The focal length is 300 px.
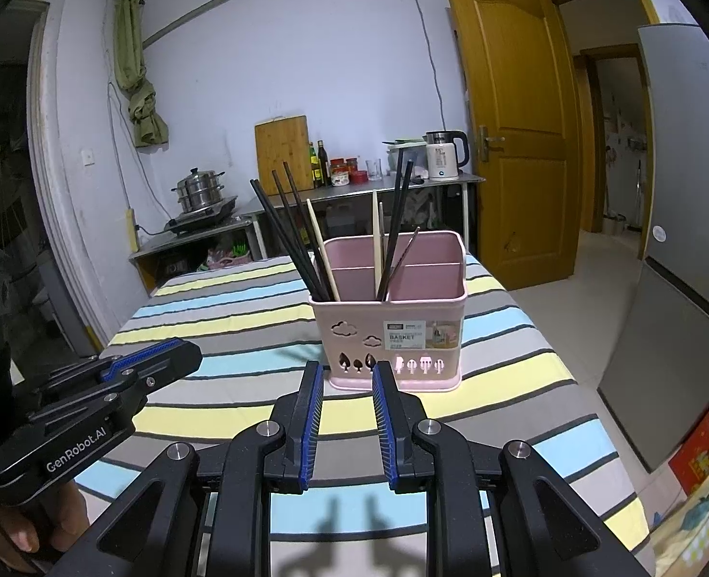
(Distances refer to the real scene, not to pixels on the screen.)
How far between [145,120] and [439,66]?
5.934 feet

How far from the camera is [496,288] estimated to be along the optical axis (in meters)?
0.440

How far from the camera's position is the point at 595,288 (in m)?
1.553

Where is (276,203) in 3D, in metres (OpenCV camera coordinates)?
(-0.373, -0.407, 1.352)

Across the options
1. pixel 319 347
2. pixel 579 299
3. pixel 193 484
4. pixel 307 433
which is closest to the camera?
pixel 193 484

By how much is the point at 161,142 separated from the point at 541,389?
207.0 cm

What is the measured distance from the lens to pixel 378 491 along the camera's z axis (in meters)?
0.201

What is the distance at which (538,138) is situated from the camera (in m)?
1.269

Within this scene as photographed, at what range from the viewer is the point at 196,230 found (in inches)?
50.30

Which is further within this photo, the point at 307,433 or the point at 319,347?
the point at 319,347

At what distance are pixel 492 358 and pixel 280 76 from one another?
177.2 centimetres

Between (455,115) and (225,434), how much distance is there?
1910 mm

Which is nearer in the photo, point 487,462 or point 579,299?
point 487,462

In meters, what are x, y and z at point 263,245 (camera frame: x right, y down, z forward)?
(-0.432, -0.205, 1.370)

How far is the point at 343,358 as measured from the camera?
0.301 meters

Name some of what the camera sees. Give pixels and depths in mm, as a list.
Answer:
- striped tablecloth (232, 325): 465 mm
- steamer pot (200, 194): 1327 mm
- pink utensil basket (391, 339): 275 mm
- steel counter (362, 189): 1340 mm

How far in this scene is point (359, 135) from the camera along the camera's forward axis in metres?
1.557

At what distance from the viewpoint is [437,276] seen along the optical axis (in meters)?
0.284
